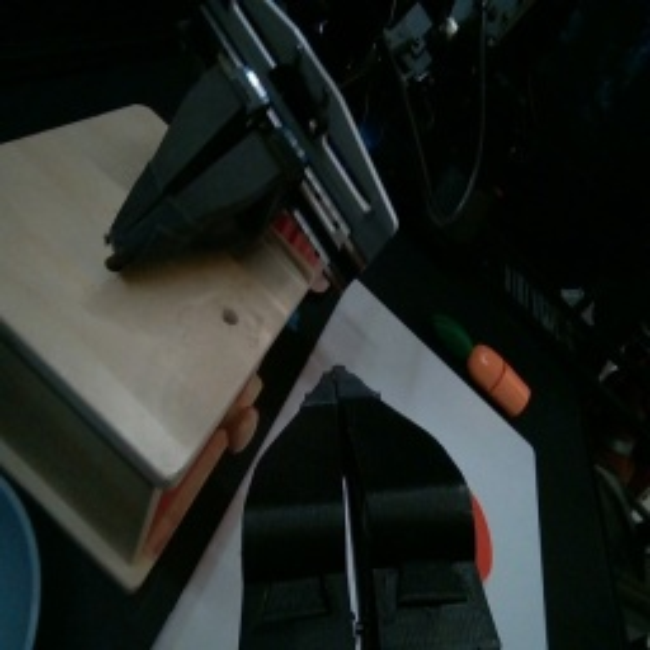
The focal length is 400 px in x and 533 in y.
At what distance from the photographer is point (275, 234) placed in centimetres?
25.5

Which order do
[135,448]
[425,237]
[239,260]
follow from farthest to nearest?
[425,237] → [239,260] → [135,448]

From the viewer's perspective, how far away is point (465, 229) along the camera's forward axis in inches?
21.04

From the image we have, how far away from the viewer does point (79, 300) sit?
16.8 centimetres

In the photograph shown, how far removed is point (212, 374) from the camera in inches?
7.18

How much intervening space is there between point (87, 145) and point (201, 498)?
167 mm

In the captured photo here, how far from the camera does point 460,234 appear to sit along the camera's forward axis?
0.538 m

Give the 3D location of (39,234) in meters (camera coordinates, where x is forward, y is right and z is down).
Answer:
(0.174, -0.128, -0.032)

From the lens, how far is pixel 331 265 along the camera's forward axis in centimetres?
23.1

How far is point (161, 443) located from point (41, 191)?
111 millimetres

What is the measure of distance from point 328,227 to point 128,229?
100 mm

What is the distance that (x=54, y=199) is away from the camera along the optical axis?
18.6cm

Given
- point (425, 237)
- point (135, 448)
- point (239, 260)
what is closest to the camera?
point (135, 448)

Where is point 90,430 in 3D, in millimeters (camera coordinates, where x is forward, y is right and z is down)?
(164, -99, 31)

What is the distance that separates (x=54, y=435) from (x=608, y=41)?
725mm

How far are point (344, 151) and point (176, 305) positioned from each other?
101mm

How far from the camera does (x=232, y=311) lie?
208mm

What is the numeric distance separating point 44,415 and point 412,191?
19.08 inches

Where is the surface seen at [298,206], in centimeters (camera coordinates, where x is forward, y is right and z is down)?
(22.4, -1.7, -5.2)

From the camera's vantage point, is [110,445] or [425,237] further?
[425,237]

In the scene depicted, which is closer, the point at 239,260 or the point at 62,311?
the point at 62,311

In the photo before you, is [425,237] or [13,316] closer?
[13,316]

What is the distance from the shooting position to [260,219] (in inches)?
8.71
